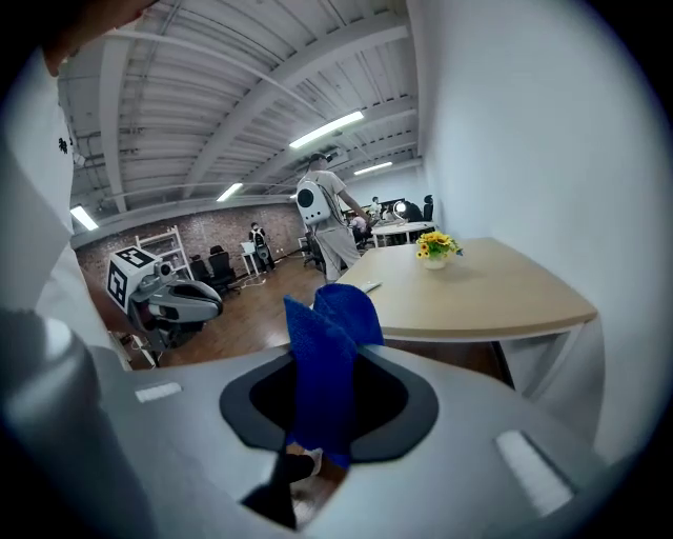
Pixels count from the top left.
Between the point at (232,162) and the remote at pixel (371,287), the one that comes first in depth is the remote at pixel (371,287).
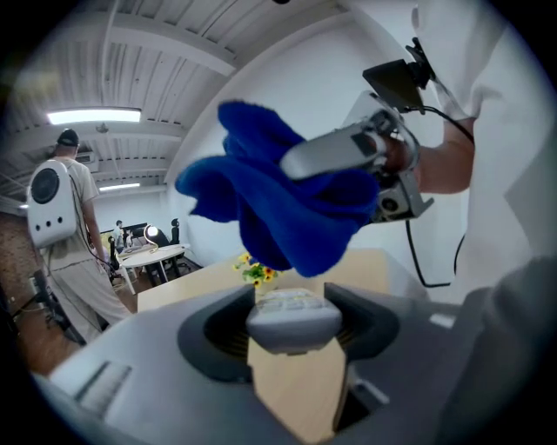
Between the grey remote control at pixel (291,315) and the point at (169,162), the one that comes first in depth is the grey remote control at pixel (291,315).
